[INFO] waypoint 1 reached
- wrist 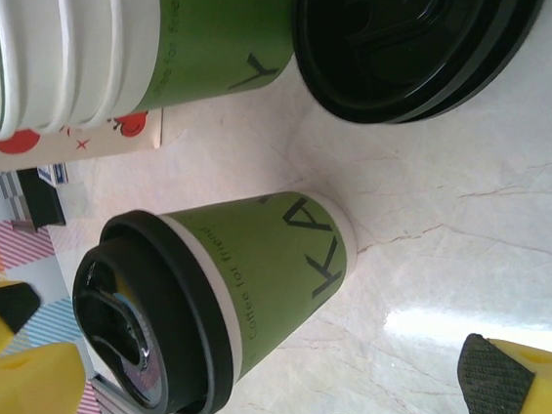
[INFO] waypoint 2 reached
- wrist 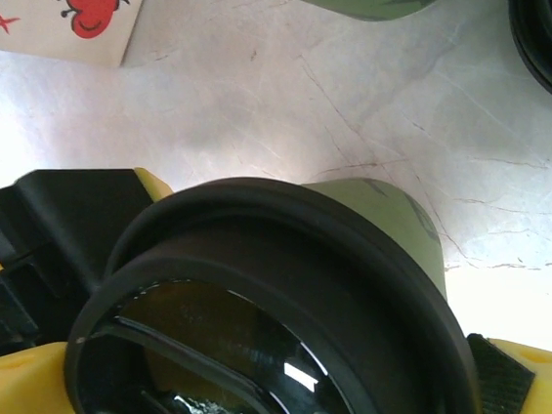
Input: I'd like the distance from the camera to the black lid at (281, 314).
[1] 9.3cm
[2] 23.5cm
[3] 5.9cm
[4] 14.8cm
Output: 3
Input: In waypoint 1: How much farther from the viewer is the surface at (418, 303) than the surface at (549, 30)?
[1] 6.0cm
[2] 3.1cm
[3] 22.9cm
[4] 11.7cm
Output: 1
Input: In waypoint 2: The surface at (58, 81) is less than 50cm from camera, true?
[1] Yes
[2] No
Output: 1
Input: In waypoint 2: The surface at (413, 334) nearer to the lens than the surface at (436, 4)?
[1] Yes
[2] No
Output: 1
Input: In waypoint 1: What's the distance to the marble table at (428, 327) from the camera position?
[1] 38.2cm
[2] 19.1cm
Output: 2
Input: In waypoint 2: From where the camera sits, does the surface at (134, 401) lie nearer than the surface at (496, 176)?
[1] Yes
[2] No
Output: 1
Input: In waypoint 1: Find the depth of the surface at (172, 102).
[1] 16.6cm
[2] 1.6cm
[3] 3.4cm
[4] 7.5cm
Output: 1
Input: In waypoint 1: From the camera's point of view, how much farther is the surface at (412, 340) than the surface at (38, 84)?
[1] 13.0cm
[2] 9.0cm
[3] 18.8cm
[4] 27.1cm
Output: 2
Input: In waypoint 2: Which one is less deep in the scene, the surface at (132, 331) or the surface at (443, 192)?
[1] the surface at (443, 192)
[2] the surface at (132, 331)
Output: 2
